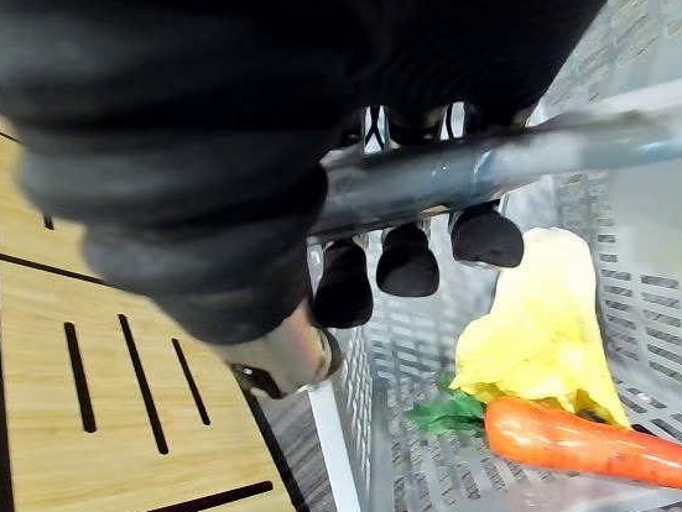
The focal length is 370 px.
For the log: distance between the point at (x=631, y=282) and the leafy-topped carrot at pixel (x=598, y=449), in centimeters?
12.6 cm.
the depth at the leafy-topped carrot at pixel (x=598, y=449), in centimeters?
25.8 cm.
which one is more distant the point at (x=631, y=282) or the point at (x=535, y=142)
The point at (x=631, y=282).
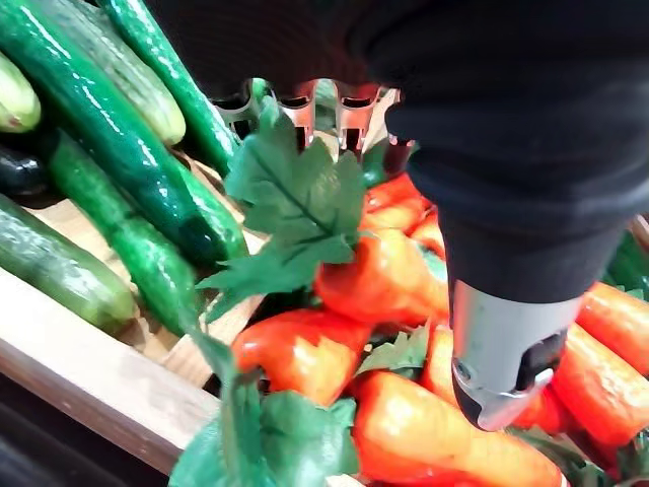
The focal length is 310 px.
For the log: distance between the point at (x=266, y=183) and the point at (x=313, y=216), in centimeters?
2.3 cm.
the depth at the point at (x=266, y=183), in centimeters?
12.2 cm.
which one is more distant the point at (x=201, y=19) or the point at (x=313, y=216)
The point at (x=313, y=216).
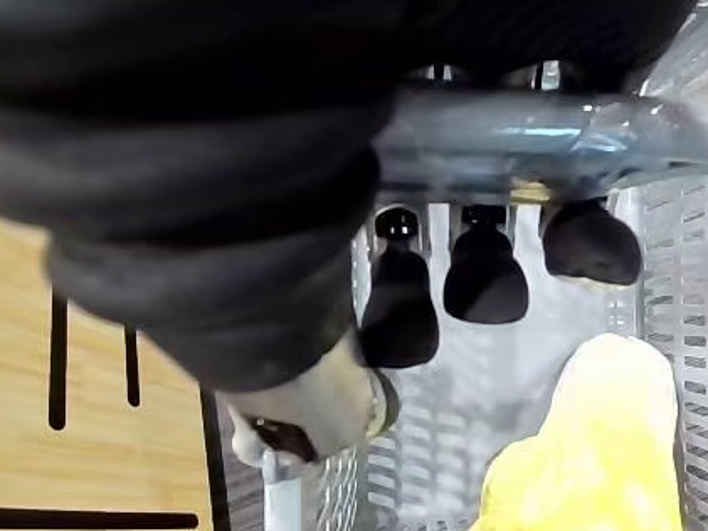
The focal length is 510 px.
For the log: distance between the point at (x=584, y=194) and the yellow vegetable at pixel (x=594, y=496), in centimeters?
22.2 cm.
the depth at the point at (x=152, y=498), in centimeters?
47.0 cm.
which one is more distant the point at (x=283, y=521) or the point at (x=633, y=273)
The point at (x=283, y=521).
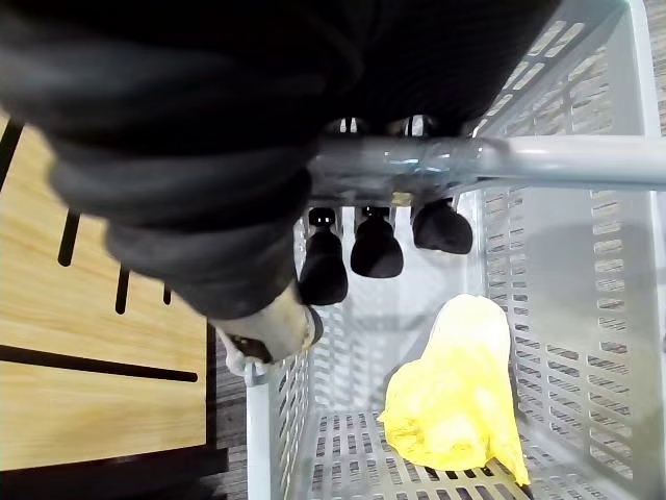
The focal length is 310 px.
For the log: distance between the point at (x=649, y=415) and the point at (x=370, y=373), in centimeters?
20.9 cm.
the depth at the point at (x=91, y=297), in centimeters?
36.5 cm.
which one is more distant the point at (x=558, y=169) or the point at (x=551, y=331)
The point at (x=551, y=331).
